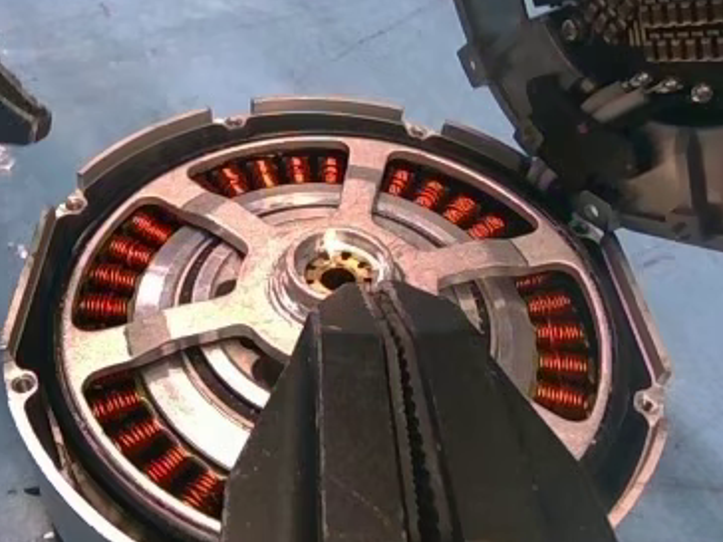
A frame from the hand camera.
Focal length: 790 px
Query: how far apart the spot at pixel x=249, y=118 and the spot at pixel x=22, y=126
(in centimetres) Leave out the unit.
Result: 4.3
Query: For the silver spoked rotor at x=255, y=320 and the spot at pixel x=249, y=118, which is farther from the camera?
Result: spot at pixel x=249, y=118
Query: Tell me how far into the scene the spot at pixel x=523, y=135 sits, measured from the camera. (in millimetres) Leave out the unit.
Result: 137
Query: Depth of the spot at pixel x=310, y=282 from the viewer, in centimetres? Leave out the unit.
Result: 11.5
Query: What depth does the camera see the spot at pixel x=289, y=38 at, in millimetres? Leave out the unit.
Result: 216
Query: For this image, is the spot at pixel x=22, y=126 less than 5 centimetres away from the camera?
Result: No.
